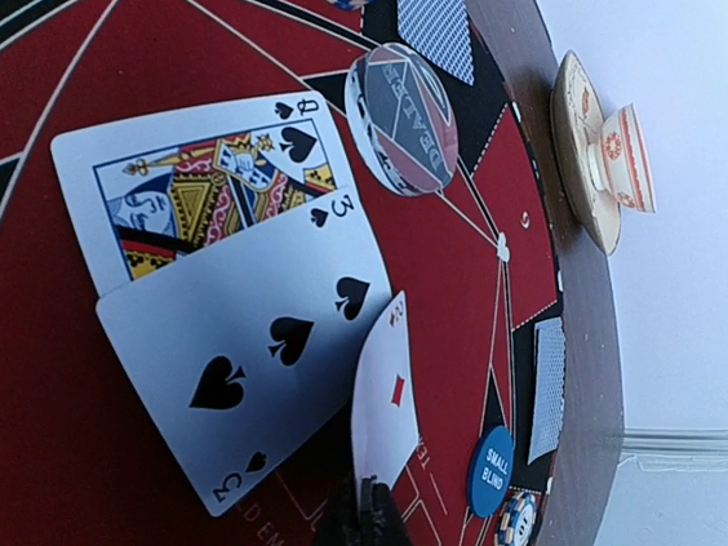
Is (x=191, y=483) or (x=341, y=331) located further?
(x=341, y=331)

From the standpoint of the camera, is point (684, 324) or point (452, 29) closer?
point (452, 29)

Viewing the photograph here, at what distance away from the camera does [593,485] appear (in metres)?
0.416

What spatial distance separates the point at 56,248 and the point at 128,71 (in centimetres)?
4.5

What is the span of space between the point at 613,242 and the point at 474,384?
29.3 cm

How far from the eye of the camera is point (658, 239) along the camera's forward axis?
1.478 feet

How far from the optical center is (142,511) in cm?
8.1

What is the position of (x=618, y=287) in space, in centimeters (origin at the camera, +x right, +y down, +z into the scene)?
(33.8, 2.0, 51.4)

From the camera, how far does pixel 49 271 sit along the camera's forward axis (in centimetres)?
7.2

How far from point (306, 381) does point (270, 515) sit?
4.0 cm

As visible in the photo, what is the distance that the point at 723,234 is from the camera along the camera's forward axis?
395mm

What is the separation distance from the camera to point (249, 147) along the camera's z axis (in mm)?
110

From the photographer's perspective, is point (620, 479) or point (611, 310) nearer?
point (611, 310)

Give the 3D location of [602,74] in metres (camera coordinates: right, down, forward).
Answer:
(0.263, -0.217, 0.399)

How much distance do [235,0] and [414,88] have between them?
0.260 feet

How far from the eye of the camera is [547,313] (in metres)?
0.279

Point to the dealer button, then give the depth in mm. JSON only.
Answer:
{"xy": [403, 118], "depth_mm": 154}

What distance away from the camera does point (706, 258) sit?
1.383 ft
